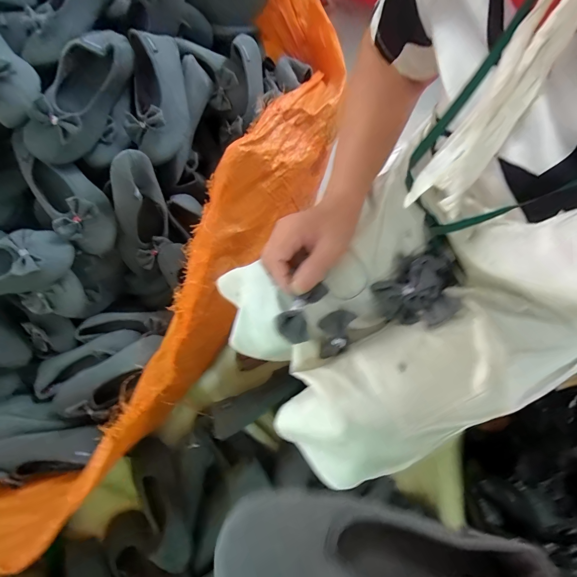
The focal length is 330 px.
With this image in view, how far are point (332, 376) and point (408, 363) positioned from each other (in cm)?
8.4

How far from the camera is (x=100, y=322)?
0.650 metres

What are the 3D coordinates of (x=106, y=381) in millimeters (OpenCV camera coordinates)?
(-322, 164, 584)

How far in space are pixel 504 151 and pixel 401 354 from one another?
0.217m

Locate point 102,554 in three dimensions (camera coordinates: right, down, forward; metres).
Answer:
(-0.375, 0.537, 0.666)

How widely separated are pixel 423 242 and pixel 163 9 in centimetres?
63.3

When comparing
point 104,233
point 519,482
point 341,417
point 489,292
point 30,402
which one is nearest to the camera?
point 341,417

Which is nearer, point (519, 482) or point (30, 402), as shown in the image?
point (519, 482)

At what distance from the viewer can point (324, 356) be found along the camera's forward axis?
1.384ft

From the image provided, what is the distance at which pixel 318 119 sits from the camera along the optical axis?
2.083 ft

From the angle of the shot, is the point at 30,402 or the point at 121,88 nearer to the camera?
the point at 121,88

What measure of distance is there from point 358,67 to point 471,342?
32.8 cm

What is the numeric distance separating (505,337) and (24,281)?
2.348ft

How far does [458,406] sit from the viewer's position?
1.118ft

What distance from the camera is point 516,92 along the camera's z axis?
20.0 centimetres

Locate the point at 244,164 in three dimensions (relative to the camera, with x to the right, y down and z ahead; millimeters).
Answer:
(-71, -203, 539)

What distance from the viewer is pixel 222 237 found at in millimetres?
582

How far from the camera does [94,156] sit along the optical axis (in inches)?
23.15

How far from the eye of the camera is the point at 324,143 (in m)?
0.651

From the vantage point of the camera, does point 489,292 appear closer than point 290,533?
No

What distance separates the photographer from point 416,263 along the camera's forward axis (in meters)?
0.390

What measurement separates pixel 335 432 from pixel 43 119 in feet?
2.113

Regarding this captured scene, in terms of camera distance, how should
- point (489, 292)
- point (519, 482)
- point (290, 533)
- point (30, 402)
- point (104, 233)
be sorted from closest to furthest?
point (290, 533) → point (489, 292) → point (519, 482) → point (104, 233) → point (30, 402)
